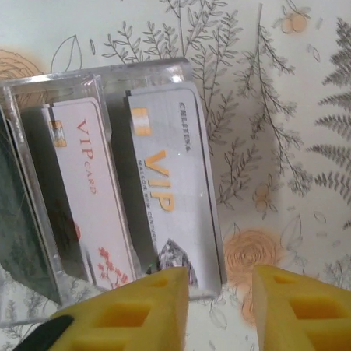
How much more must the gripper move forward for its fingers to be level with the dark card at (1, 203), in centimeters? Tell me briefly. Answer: 4.4 centimetres or so.
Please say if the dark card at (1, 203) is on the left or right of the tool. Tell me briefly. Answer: left
